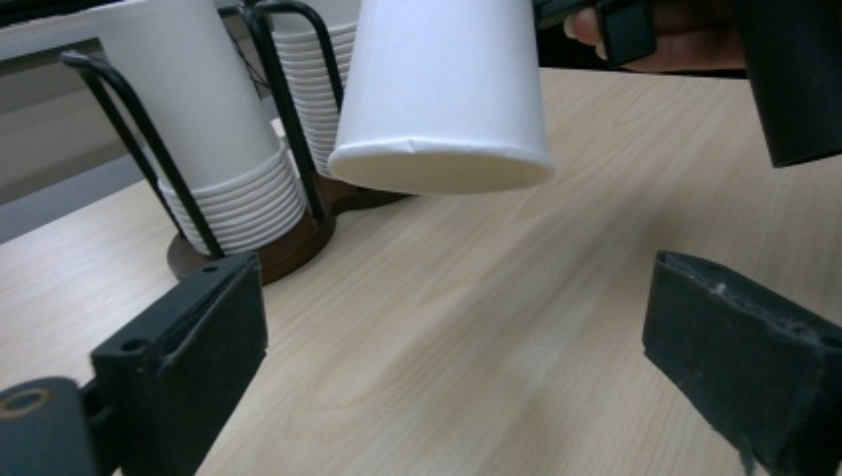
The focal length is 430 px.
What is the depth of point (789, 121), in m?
0.14
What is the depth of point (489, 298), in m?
0.21
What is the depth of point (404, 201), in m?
0.30
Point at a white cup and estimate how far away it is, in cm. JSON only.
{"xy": [443, 133], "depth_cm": 12.2}
